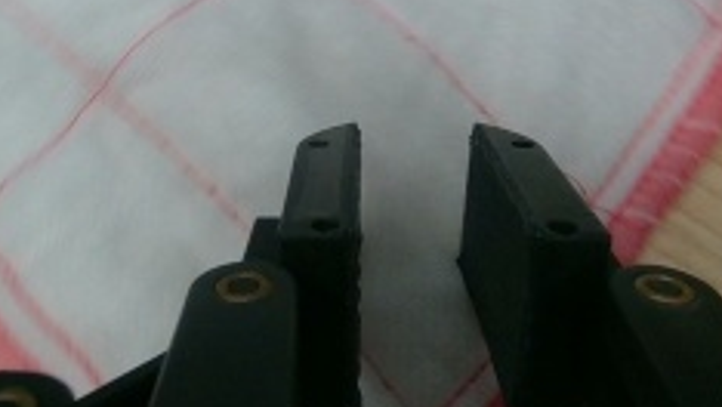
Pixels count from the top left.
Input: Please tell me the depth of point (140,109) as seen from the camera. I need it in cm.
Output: About 12.6 centimetres.
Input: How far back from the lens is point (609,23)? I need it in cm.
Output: About 13.1 centimetres.
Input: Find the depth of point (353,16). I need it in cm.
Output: About 13.3 centimetres.
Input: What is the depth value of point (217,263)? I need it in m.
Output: About 0.111 metres.
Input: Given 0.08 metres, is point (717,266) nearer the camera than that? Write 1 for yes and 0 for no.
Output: 0
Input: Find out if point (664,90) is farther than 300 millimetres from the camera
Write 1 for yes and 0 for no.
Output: 0
